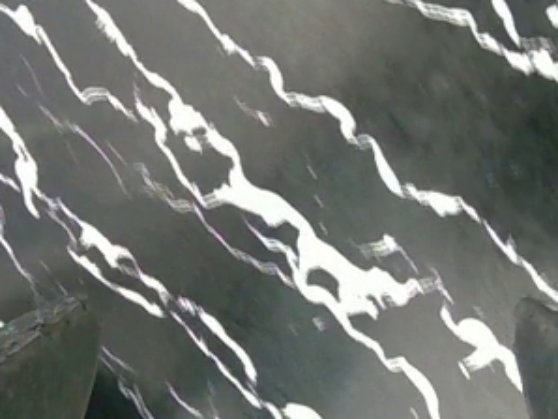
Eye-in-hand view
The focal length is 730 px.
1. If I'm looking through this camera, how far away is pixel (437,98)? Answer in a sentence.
Along the camera's viewing axis, pixel (437,98) is 0.180 metres out.
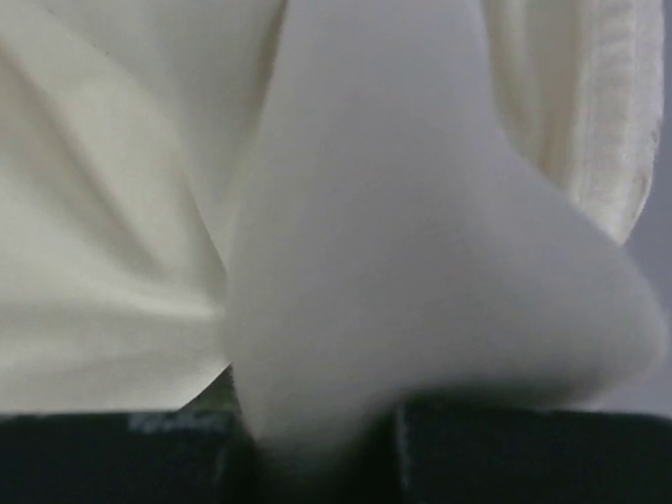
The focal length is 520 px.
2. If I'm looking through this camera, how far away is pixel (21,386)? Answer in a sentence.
Along the camera's viewing axis, pixel (21,386) is 0.178 metres out.
